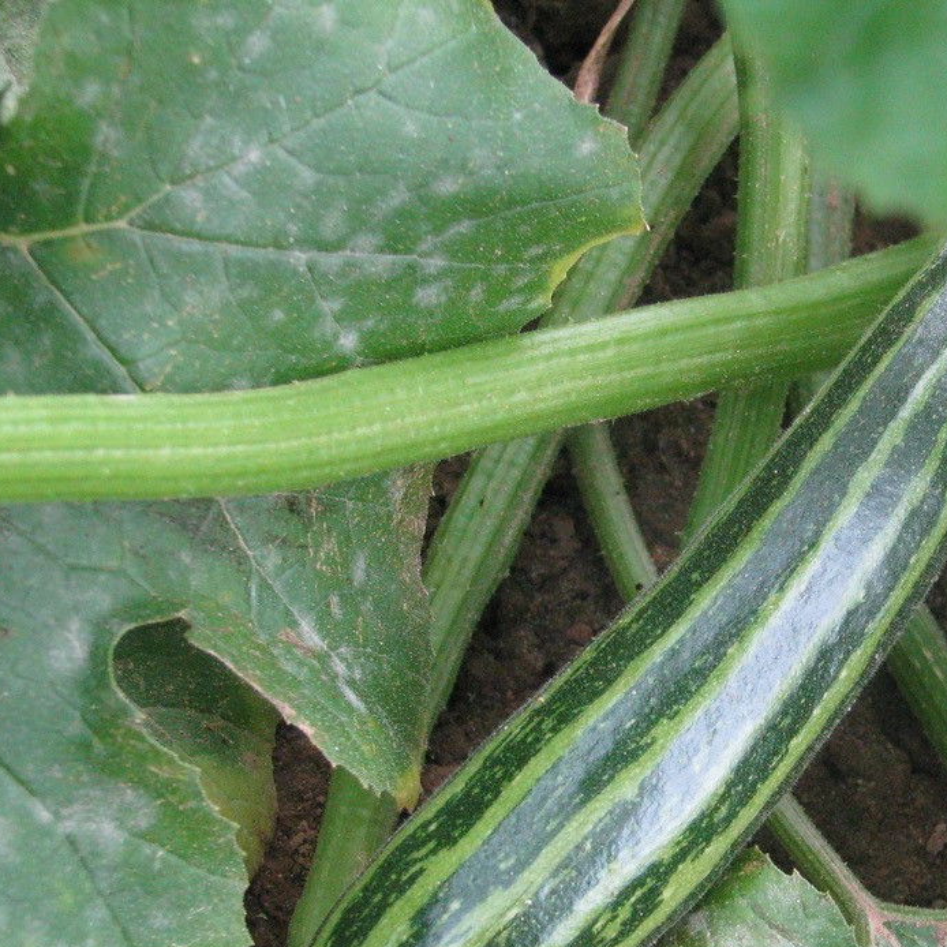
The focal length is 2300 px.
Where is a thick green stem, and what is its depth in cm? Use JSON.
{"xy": [524, 468], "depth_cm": 48.4}
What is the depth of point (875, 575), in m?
0.41
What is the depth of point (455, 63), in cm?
39.2
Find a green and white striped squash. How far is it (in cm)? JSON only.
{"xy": [677, 703], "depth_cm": 40.2}
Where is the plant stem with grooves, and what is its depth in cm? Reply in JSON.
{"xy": [755, 268], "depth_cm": 48.3}
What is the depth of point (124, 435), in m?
0.36
